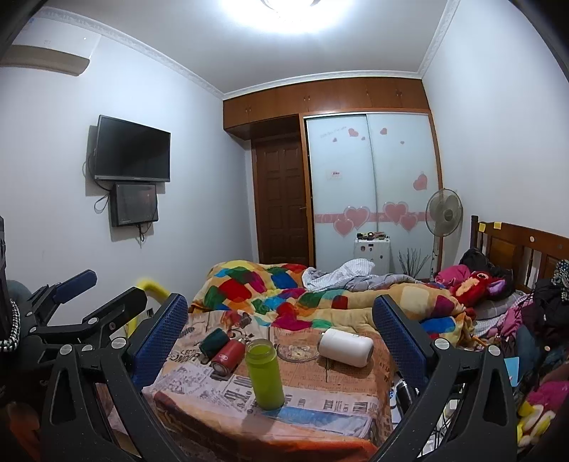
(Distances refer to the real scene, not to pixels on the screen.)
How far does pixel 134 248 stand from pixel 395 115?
2.820 m

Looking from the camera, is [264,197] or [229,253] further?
[264,197]

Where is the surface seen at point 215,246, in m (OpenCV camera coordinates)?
(-0.709, 0.133, 2.453)

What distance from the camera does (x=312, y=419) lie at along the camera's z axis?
0.335 meters

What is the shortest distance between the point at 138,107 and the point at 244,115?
146.5cm

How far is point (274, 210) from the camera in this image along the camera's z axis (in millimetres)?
3218

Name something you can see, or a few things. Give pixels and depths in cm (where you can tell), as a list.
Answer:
- patchwork quilt (256, 291): 115.1 cm
- shallow glass dish (298, 350)

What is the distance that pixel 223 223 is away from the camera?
2632 millimetres

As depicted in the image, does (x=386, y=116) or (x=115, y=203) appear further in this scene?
(x=386, y=116)

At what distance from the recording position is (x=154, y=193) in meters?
1.476

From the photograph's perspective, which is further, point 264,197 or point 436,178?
point 264,197

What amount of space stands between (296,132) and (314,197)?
45.53 inches

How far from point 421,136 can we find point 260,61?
1.919 meters

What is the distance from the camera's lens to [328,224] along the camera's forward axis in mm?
2397

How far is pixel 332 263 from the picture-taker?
2.431 metres

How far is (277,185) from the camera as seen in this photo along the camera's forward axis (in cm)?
314.1

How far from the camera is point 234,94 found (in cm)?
242.4

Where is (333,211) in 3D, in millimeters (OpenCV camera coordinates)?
(616, -259, 2358)
